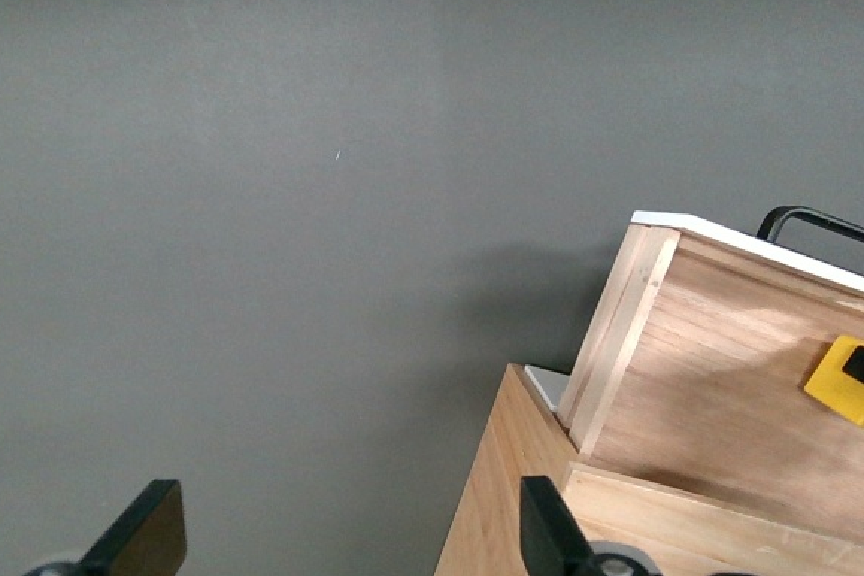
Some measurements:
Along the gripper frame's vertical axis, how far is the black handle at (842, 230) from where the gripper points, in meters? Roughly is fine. 0.09 meters up
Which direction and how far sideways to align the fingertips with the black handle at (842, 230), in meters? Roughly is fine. 0.31 meters to the right
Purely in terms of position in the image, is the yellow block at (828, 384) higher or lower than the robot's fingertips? higher
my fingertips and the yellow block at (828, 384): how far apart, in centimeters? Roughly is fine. approximately 41 centimeters
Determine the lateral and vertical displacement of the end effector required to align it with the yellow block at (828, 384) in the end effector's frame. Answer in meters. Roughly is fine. 0.33 meters to the right and 0.02 meters down
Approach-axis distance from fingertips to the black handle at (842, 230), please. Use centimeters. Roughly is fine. approximately 23 centimeters
